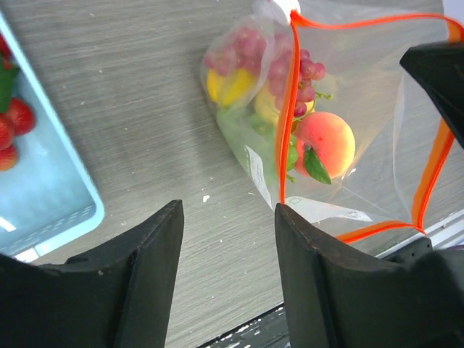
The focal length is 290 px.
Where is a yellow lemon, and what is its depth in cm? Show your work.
Pixel: (226, 90)
Endpoints: (231, 74), (231, 105)
Size in the image = 105 − 74 = 31 px
Actual size ≈ 3.3 cm
Depth = focal length × actual size / size in the image = 290 × 3.3 / 31 = 30.9 cm
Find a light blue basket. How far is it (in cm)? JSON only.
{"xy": [51, 201], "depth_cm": 31.3}
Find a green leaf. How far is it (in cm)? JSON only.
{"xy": [5, 93], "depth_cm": 24.1}
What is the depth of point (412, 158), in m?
0.498
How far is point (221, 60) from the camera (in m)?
0.316
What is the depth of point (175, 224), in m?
0.128
